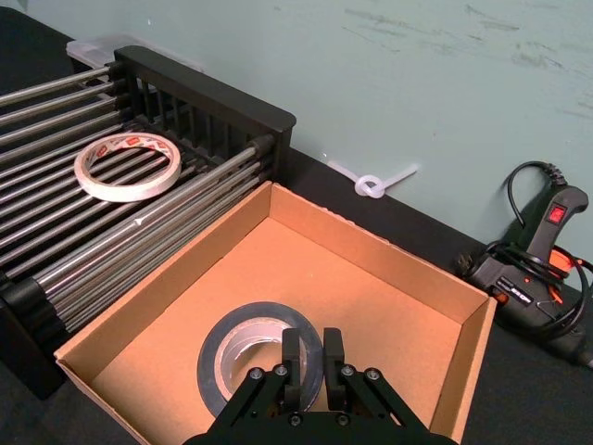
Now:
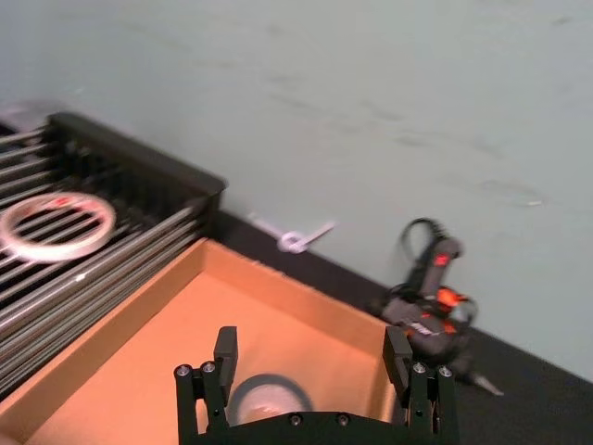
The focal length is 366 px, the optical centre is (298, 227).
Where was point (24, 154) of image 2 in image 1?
[97, 92]
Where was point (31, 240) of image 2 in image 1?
[103, 181]
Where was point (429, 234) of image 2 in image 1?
[541, 181]
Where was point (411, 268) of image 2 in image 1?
[514, 221]
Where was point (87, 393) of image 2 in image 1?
[153, 334]
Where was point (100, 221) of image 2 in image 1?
[168, 161]
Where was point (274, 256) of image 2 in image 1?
[346, 202]
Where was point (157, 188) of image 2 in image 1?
[222, 126]
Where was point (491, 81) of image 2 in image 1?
out of view
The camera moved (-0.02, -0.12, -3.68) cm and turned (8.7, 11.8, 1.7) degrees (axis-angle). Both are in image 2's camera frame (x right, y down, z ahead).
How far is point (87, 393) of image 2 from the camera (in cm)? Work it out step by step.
Same point in image 1: (153, 334)
Lens distortion: small
Without the rotation = (153, 334) rotated by (-8.7, -11.8, -1.7) degrees = (48, 421)
Disparity in x = 48 - 87 = -39 px
Pixels from centre = 48 - 298 = -250 px
Depth = (focal length * move right - pixels from centre * move ahead) / disparity = (366 * (-0.02) - (-250) * (-3.68)) / (-39) = (-7.32 - 920) / (-39) = -927.32 / (-39) = 23.8 cm
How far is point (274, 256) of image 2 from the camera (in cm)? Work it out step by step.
Same point in image 1: (346, 202)
Lens distortion: small
Without the rotation = (346, 202) rotated by (-8.7, -11.8, -1.7) degrees = (270, 258)
Disparity in x = 270 - 274 = -4 px, too small to triangulate
Estimated depth ~ 41.1 cm
